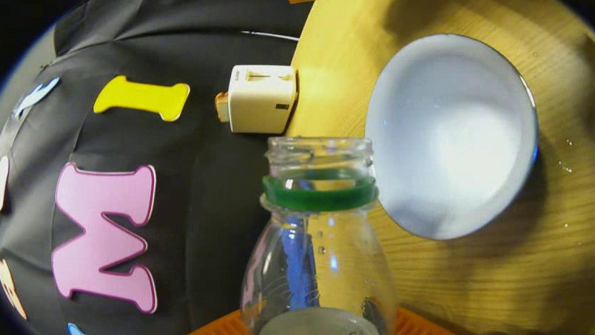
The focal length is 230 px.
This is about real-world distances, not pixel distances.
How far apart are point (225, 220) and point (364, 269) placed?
1.473 ft

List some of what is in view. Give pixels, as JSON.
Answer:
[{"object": "tabletop", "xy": [578, 236]}]

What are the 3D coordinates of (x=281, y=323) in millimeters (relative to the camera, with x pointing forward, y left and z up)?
(67, 8, -65)

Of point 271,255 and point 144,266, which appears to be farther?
point 144,266

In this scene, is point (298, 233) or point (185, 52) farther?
point (185, 52)

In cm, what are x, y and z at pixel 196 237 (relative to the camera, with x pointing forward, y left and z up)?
(43.1, 21.8, -15.8)

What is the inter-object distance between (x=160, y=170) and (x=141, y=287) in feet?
0.972

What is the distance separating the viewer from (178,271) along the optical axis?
381 millimetres

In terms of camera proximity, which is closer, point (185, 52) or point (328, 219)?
point (328, 219)

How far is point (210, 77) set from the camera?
0.528 m

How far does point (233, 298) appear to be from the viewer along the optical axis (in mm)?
394

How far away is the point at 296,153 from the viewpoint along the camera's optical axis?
0.076m

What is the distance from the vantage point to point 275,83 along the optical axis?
0.439m

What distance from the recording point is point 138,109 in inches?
18.83

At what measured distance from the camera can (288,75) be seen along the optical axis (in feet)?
1.461

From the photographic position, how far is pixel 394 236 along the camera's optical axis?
154 millimetres

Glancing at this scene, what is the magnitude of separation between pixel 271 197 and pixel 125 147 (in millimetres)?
570

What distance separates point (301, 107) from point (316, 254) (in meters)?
0.409
